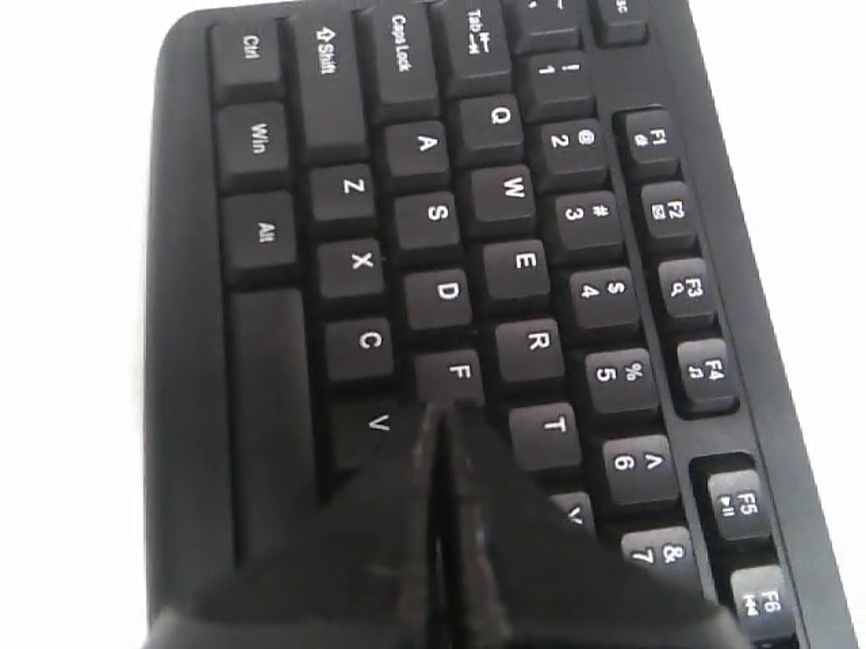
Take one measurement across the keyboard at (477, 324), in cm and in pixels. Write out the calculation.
Physical span ≈ 14.5 cm
Opposite edges: (146, 324), (770, 324)
Span in the image = 770 - 146 = 624 px
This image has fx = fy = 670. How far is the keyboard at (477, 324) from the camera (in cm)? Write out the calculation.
Depth = focal length · physical span / span in the image = 670 · 14.5 / 624 = 15.6 cm
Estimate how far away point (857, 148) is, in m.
0.191
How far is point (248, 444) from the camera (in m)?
0.145
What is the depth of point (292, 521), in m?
0.141
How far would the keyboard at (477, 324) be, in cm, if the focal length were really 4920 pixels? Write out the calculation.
Depth = focal length · physical span / span in the image = 4920 · 14.5 / 624 = 114.3 cm
